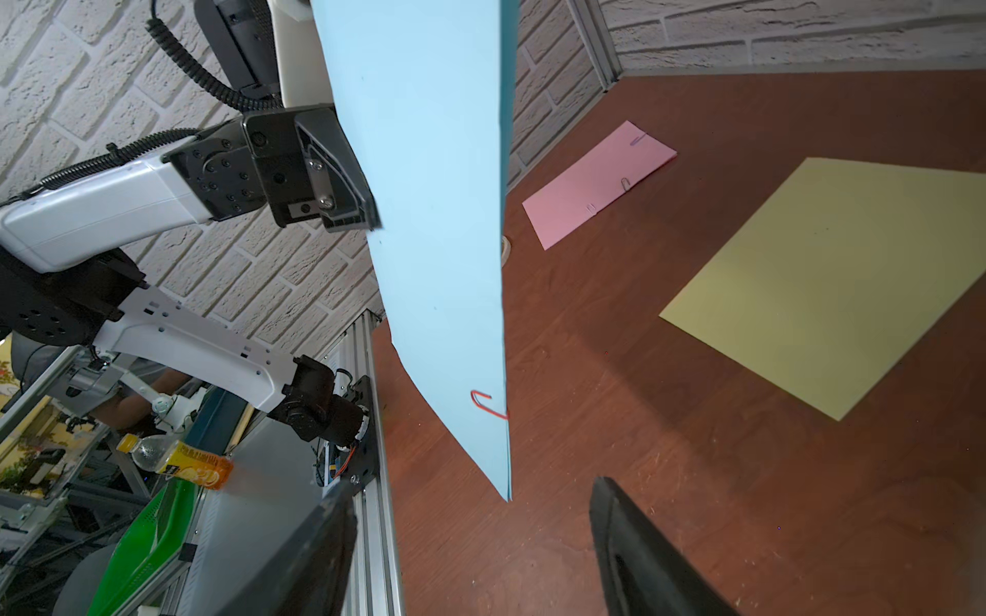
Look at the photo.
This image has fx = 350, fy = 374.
Question: distance gripper fingertips→the yellow document?
Answer: about 33.7cm

Question: Figure out the distance from the fingertips to the red paperclip.
Answer: about 5.1cm

